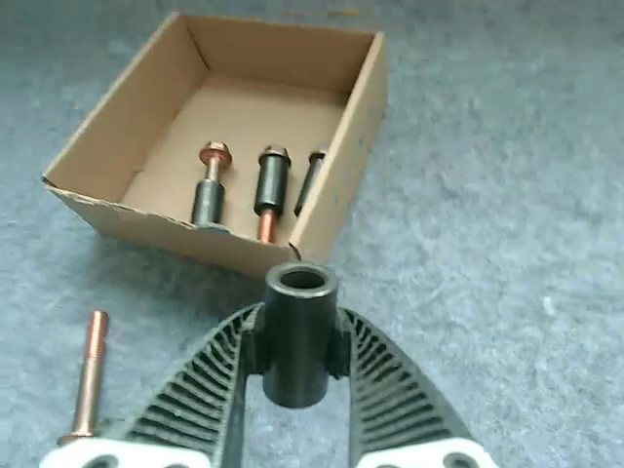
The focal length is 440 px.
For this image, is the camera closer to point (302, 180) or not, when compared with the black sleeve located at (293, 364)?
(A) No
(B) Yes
A

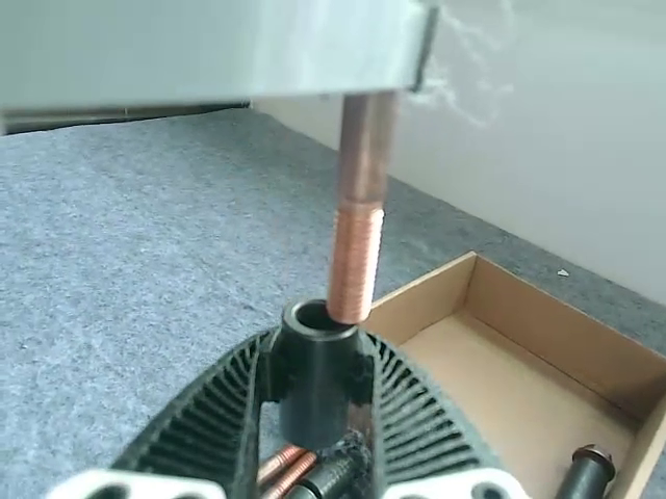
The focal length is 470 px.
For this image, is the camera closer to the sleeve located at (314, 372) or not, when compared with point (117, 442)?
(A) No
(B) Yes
B

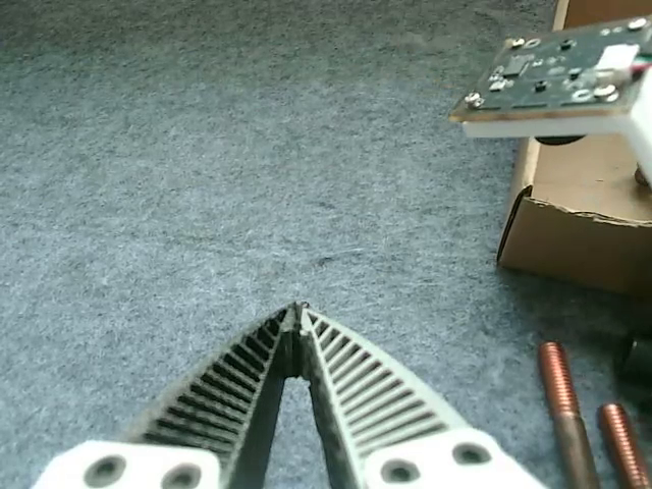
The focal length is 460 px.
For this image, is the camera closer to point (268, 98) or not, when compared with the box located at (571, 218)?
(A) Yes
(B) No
B

